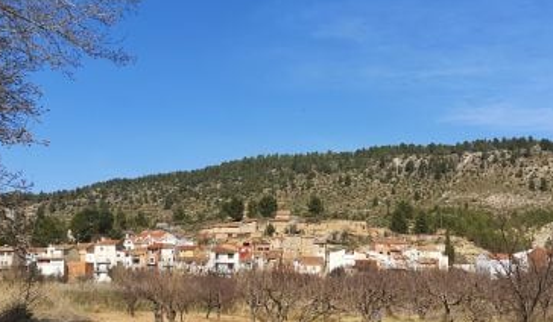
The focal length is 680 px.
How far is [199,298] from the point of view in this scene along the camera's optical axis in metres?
44.5

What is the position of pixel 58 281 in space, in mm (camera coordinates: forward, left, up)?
(61051, 19031, -10658)

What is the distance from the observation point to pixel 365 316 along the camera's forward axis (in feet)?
90.8

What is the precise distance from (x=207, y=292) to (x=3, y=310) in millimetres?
21667

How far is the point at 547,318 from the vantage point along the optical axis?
2596cm

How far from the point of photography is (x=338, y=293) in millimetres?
35625

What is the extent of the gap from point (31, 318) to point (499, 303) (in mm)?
19570

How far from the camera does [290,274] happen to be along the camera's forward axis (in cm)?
4260

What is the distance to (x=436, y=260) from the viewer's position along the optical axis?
221ft

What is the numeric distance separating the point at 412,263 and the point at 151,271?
26170 millimetres

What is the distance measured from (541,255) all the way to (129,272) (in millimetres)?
31074

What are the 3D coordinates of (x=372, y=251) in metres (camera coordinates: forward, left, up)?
(78.79, -11.36, -10.64)

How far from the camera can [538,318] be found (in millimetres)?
25661

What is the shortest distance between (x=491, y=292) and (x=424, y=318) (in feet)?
11.4

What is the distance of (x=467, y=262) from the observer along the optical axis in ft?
250

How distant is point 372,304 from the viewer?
1001 inches

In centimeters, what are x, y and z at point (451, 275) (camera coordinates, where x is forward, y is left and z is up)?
(3671, -972, -635)
